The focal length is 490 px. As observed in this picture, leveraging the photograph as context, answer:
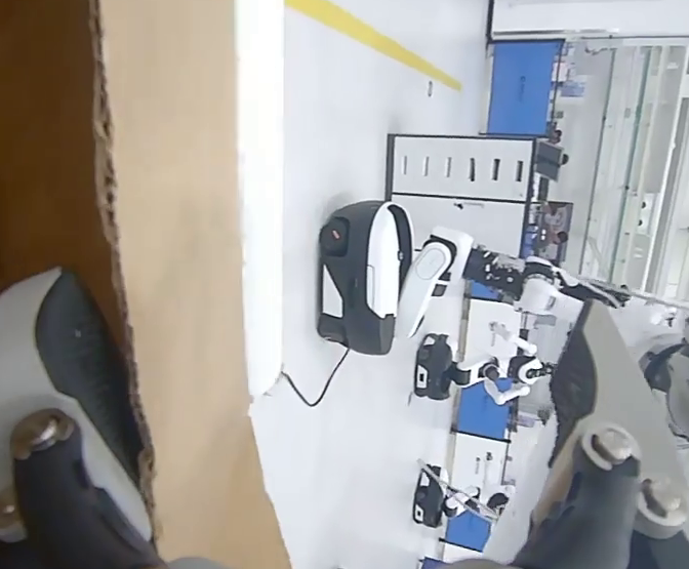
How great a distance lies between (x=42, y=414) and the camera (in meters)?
0.080

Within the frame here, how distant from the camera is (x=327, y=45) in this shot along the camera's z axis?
2.099 metres

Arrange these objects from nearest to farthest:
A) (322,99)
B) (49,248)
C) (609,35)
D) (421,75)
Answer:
(49,248) → (322,99) → (421,75) → (609,35)

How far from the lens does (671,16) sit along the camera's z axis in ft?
17.025

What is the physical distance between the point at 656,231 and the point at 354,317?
5962 millimetres

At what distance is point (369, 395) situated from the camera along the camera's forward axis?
340.1 cm

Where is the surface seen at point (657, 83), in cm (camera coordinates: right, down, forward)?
(399.2, -256.7, 613.4)

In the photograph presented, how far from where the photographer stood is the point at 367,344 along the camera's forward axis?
2347 millimetres

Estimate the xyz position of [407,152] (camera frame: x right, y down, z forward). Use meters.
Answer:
(0.398, -0.831, 3.073)

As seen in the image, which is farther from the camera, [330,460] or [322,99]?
[330,460]

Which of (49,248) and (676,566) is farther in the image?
(49,248)

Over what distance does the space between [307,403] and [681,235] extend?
6.156 m

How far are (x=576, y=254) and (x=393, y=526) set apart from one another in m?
4.588

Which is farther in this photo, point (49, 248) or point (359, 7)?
point (359, 7)

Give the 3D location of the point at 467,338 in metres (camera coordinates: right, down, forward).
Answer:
(1.428, 0.632, 5.728)

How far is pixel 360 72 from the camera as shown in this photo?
2.500 m

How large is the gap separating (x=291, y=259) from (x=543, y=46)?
18.818 ft

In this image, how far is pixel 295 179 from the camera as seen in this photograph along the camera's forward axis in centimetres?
200.7

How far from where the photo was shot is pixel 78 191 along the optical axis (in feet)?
0.737

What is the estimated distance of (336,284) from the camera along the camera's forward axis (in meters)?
2.251

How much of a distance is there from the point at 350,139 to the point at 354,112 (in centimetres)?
14.4

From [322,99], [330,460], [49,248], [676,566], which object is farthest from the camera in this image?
[330,460]

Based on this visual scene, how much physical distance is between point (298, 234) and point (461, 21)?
3719 millimetres
